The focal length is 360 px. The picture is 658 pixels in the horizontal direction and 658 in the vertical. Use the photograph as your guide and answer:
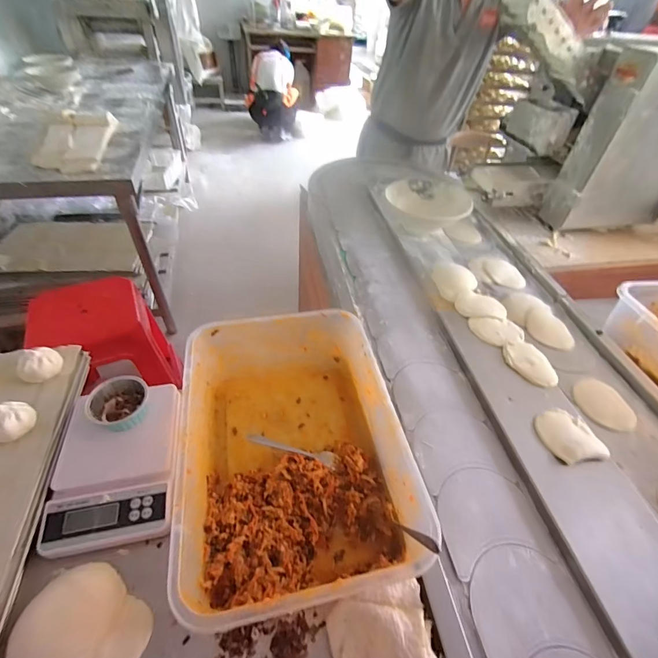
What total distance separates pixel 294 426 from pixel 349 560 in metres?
0.205

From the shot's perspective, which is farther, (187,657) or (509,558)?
(509,558)

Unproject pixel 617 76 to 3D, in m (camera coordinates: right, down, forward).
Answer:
(0.628, -0.550, 0.784)

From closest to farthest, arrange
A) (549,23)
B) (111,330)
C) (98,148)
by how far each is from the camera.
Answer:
(549,23) < (111,330) < (98,148)

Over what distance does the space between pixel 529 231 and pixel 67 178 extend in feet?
4.758

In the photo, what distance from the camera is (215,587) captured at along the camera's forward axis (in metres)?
0.404

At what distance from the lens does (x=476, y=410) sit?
0.600 m

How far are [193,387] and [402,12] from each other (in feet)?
4.180

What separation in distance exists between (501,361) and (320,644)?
503 mm

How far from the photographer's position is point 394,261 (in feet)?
2.862

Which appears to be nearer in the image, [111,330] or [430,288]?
[430,288]

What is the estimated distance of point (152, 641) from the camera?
40.0 centimetres

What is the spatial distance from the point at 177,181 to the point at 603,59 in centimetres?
242.9

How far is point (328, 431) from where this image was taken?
1.930 feet

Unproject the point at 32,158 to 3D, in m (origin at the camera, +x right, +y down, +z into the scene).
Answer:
(-1.026, -0.590, 1.245)

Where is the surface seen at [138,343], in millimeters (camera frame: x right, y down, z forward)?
(-578, 45, 1093)

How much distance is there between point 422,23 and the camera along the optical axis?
3.563ft

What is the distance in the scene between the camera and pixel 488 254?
94.3cm

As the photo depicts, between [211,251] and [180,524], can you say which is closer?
[180,524]

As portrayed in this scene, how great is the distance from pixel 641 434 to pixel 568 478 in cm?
18.9

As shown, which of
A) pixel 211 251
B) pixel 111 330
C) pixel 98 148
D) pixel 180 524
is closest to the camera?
pixel 180 524

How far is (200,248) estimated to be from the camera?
6.741 ft

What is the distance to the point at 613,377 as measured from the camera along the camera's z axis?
0.662 meters
